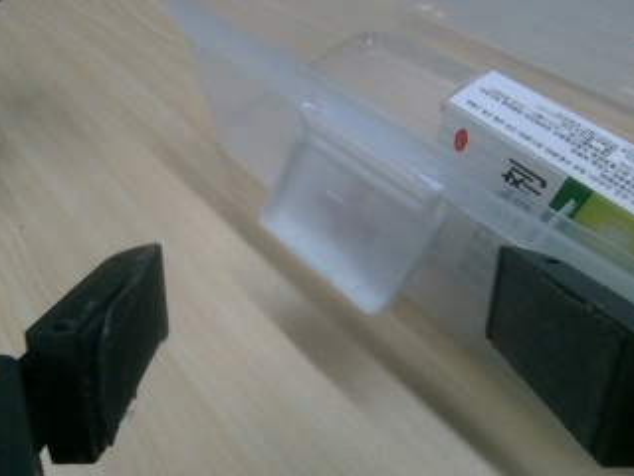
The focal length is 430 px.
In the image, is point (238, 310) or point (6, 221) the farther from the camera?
point (6, 221)

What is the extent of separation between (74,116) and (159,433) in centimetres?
25.0

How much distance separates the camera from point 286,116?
0.199 m

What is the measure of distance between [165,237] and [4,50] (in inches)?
11.26

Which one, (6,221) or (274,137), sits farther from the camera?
(6,221)

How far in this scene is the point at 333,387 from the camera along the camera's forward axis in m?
0.201

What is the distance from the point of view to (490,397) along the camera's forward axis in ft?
0.648

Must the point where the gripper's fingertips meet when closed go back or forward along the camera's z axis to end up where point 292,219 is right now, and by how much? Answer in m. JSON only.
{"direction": "forward", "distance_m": 0.068}

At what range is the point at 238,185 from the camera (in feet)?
0.891

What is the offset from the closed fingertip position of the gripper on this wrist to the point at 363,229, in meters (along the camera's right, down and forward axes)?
(0.016, -0.010, 0.048)

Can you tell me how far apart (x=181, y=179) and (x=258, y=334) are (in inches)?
4.76

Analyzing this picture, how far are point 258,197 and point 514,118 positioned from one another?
0.153 metres

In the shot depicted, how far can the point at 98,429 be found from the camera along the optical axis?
0.066 metres

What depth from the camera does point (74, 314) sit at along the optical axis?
0.065m

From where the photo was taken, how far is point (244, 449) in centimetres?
18.6

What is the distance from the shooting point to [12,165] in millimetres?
289

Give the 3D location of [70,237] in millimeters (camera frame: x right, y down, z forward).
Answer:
(-151, -1, 253)

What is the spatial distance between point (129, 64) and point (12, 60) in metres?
0.113

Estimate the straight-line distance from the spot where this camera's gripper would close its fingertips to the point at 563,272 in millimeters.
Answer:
54

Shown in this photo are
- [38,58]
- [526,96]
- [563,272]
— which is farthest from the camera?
[38,58]

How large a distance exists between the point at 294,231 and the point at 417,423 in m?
0.100

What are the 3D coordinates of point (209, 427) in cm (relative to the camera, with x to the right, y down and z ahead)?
(-4.9, 8.6, 19.1)

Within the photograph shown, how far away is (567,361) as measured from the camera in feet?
0.259

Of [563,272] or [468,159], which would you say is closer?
[563,272]

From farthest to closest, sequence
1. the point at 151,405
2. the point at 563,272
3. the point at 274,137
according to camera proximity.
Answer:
1. the point at 274,137
2. the point at 151,405
3. the point at 563,272

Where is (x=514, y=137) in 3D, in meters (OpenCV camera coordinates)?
(0.067, -0.034, 0.152)

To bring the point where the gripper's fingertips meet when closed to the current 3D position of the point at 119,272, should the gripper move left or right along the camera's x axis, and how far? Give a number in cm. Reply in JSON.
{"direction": "left", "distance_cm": 3.9}
